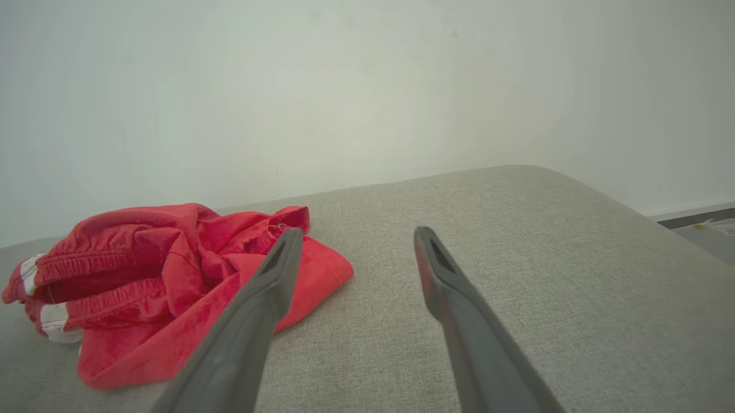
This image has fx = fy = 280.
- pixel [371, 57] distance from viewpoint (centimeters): 49.9
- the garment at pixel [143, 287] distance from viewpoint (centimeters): 21.8
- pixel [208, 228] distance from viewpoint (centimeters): 26.9
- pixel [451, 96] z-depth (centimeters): 54.2
